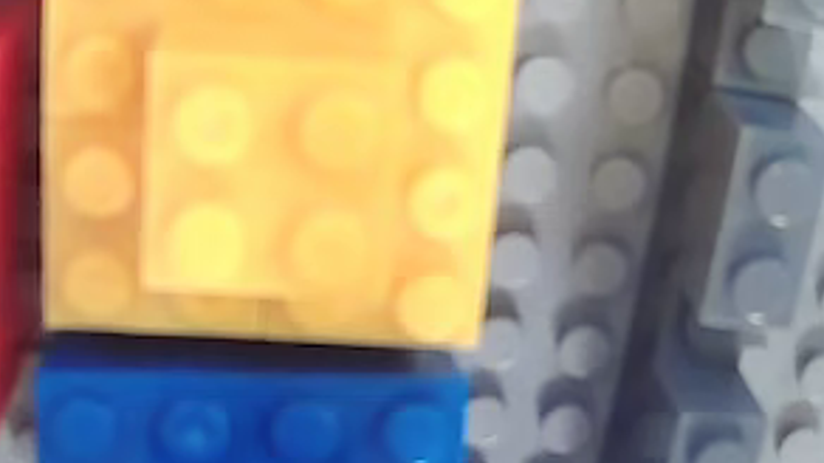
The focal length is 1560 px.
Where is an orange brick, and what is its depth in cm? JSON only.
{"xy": [277, 91], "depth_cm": 10.0}
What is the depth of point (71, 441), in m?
0.116
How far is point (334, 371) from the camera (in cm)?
11.8
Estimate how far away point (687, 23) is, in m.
0.125
